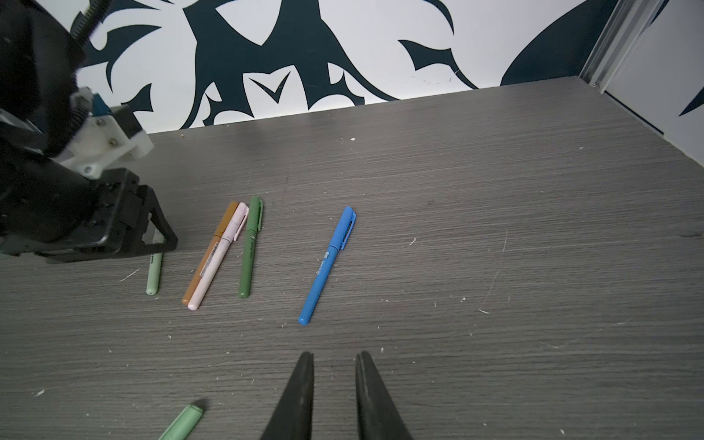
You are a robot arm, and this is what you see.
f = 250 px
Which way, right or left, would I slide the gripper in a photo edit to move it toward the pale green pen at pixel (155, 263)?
left
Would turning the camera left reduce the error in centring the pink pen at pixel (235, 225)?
yes
